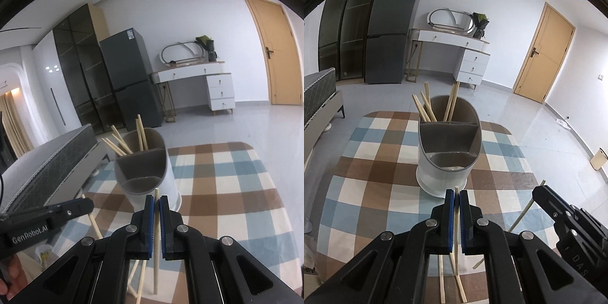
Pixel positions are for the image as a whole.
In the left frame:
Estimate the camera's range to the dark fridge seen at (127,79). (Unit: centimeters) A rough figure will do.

Approximately 162 centimeters.

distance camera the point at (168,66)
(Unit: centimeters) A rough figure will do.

It's roughly 185 centimeters from the lens.

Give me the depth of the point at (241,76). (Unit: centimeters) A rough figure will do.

Approximately 172 centimeters.

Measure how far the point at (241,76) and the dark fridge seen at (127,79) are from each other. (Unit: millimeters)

My estimate is 1703 millimeters.

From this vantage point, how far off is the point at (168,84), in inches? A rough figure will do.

The depth is 81 inches.

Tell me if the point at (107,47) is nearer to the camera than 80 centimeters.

Nope.

